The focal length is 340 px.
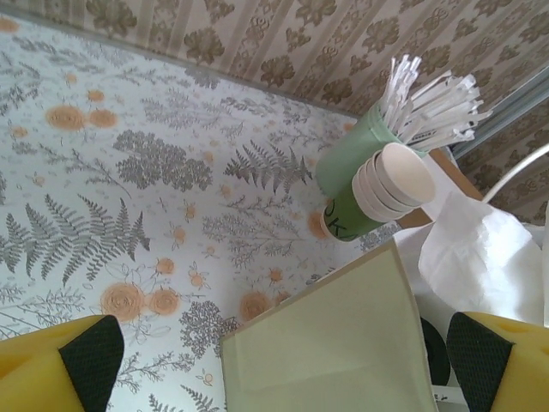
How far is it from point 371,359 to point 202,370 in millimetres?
228

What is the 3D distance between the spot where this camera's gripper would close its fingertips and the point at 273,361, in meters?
0.186

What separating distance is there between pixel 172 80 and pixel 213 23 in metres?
0.113

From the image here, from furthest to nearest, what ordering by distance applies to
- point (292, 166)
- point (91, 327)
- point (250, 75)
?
point (250, 75) > point (292, 166) > point (91, 327)

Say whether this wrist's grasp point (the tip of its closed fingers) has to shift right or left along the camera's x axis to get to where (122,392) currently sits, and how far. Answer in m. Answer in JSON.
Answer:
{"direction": "left", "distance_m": 0.143}

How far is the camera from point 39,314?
30.0 cm

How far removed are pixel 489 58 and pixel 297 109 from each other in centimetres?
41.5

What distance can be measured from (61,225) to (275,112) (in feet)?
1.272

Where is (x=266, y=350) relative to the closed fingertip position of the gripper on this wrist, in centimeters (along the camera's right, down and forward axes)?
(-1.1, 8.1, 17.4)

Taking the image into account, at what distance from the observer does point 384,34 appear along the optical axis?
0.595 metres

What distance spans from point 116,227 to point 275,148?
28.3 centimetres

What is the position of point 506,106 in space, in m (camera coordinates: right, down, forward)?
(0.548, -0.238, 0.792)

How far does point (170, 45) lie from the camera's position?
555 mm

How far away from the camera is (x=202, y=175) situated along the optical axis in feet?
1.507

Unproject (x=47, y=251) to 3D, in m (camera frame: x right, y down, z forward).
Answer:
(-0.227, 0.045, 0.327)

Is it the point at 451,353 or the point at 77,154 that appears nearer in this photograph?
the point at 451,353

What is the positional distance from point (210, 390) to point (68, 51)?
472 mm

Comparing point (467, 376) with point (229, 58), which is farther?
point (229, 58)

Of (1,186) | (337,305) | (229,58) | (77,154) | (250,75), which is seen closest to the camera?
(337,305)

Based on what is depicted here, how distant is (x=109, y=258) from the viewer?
1.151 feet

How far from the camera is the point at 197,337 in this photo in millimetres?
354

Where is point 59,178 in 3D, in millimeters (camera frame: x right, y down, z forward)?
(-242, -32, 368)

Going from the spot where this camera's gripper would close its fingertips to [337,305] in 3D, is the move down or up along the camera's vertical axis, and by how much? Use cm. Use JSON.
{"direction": "down", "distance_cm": 2.3}

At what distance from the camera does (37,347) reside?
0.073 metres

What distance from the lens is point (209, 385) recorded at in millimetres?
336

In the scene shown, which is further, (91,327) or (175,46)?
(175,46)

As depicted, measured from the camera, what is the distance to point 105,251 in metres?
0.353
